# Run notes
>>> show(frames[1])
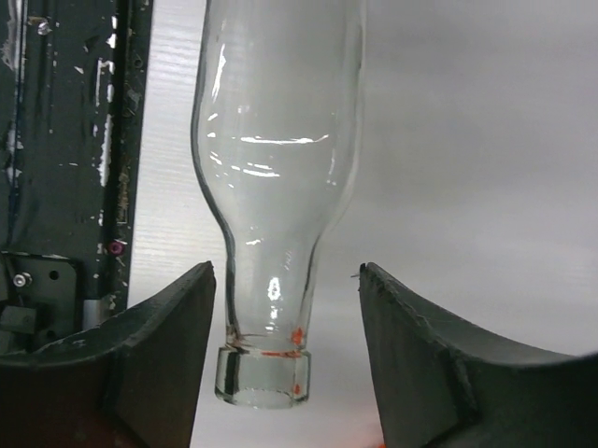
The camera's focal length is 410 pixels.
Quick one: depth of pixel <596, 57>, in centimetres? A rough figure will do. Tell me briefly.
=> 27 cm from the camera.
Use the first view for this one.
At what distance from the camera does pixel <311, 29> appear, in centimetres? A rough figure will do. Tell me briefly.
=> Its depth is about 14 cm.
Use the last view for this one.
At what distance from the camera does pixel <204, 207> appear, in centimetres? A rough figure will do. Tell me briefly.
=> It's 27 cm away.
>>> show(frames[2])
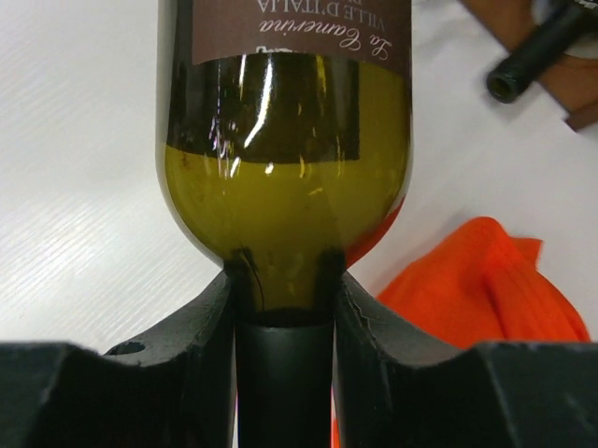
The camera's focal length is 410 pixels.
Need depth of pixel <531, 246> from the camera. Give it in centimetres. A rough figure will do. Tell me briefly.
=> 31 cm from the camera.
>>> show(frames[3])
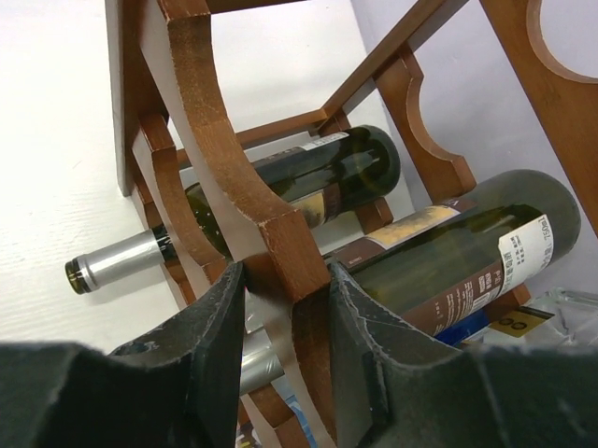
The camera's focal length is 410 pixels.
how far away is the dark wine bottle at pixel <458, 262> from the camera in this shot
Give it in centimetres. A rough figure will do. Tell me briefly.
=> It's 24 cm away.
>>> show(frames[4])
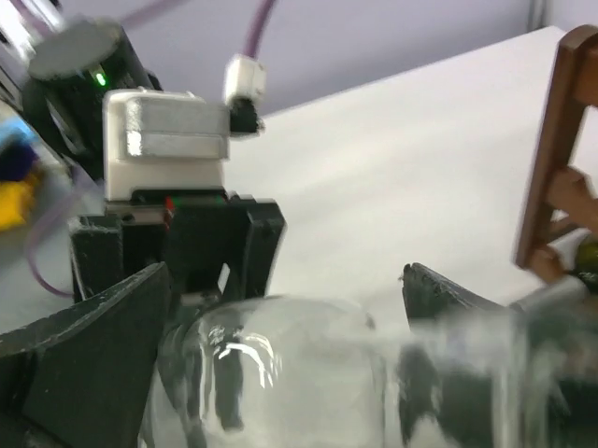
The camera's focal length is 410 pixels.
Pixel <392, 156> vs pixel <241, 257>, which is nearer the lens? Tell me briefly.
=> Pixel <241, 257>, by the look of it.
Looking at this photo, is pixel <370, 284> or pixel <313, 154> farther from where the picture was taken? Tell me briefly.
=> Pixel <313, 154> is deeper.
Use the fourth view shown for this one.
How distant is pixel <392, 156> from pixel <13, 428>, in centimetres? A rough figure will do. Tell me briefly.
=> roughly 62 cm
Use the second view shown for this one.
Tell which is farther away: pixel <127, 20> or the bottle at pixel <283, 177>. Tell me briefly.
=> I think pixel <127, 20>.
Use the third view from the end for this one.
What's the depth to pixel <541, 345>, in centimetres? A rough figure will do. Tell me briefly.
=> Estimated at 4 cm.
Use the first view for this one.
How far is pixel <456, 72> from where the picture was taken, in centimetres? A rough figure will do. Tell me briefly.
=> Maybe 27 cm.
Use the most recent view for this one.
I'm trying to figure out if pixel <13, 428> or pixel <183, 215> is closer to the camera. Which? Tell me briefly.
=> Pixel <13, 428> is closer.
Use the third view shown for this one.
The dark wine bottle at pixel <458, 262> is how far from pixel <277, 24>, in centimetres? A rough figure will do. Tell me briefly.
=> The distance is about 36 cm.
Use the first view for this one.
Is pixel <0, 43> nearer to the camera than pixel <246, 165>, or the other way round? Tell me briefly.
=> Pixel <246, 165>.
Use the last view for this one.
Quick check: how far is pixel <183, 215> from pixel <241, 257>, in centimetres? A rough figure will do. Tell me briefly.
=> Looks like 4 cm.
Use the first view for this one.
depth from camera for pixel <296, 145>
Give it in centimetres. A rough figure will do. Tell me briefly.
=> The camera is 14 cm from pixel <296, 145>.
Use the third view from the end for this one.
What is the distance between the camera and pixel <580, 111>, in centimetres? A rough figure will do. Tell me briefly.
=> Pixel <580, 111> sits about 32 cm away.
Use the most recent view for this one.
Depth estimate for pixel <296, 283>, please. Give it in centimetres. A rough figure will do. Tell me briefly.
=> Roughly 52 cm from the viewpoint.
